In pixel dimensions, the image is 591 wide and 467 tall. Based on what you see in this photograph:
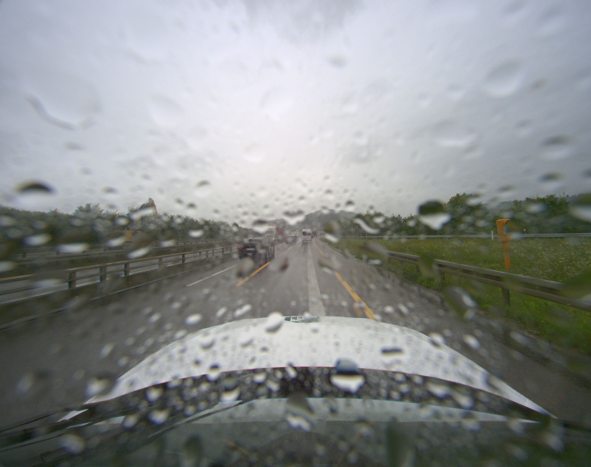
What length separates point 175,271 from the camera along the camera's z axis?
29.0 feet

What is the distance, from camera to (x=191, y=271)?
985 cm

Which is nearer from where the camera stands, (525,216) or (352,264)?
(352,264)

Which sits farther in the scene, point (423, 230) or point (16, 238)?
point (423, 230)

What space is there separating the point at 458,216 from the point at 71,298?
142 feet

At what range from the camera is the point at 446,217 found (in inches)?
1495

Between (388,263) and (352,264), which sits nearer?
(388,263)

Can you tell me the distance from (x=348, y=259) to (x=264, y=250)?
522cm

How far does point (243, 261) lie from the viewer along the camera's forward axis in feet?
42.5

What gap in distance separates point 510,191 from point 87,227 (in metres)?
54.3

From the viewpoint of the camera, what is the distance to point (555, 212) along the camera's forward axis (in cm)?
2432

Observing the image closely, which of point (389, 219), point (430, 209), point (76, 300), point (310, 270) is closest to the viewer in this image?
point (76, 300)

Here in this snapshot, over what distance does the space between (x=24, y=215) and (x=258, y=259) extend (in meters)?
39.5

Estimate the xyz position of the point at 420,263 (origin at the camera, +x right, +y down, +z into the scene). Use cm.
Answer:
(396, 103, 726)

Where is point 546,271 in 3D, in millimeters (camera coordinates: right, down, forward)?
(7320, 1142, 6551)

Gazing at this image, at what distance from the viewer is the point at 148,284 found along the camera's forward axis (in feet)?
22.8

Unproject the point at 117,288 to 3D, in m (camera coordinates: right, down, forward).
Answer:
(-5.06, 1.54, 6.14)

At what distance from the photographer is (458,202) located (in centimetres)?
3532

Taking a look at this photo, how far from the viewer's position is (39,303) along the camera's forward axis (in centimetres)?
433

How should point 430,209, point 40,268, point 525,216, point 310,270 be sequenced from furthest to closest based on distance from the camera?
point 430,209, point 525,216, point 40,268, point 310,270

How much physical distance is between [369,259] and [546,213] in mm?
26855

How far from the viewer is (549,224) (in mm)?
24553

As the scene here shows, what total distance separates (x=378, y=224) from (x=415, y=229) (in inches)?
584
